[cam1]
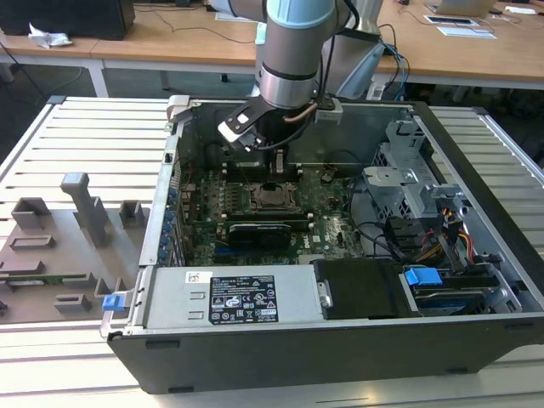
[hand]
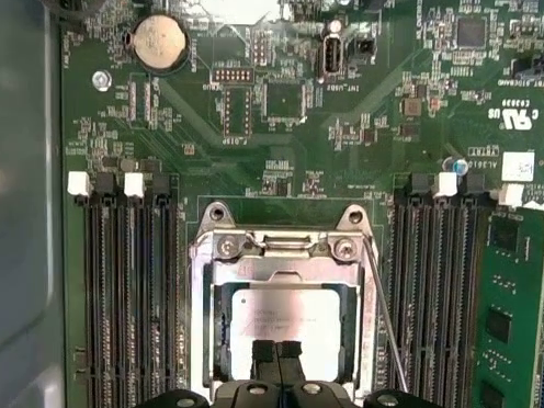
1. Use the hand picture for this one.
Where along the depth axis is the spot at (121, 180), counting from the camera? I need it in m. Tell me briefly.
The spot at (121, 180) is at a depth of 0.171 metres.
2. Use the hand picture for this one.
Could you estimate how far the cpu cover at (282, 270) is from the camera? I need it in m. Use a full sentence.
Looking through the camera, the cpu cover at (282, 270) is about 0.172 metres away.
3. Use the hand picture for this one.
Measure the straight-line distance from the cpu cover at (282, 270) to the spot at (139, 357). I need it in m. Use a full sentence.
In the real scene, the cpu cover at (282, 270) and the spot at (139, 357) are separated by 0.069 metres, point to point.
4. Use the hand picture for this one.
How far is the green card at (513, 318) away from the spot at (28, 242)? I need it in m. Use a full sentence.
Measured point to point, the green card at (513, 318) and the spot at (28, 242) are 0.176 metres apart.
